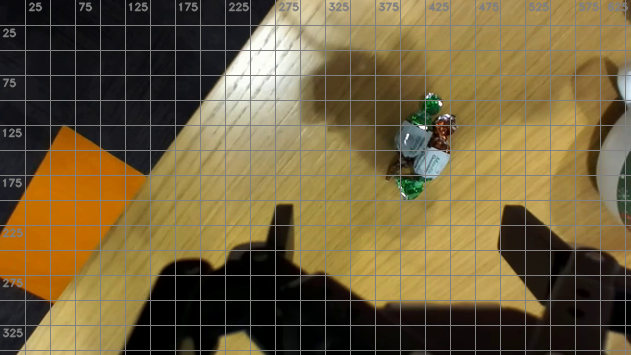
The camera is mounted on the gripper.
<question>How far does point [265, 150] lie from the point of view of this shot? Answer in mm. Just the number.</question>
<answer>267</answer>
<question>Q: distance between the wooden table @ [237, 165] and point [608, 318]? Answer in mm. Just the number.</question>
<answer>227</answer>
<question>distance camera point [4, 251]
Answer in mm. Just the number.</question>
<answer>1168</answer>
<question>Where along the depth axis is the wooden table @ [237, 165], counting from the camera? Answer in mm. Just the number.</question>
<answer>272</answer>
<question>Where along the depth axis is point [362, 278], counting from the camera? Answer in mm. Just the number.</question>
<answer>319</answer>
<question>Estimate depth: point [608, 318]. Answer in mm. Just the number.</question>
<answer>83</answer>
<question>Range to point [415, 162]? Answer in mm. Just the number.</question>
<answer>257</answer>
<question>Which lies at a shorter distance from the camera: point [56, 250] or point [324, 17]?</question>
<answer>point [324, 17]</answer>
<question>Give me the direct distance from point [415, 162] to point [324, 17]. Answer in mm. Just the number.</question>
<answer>110</answer>
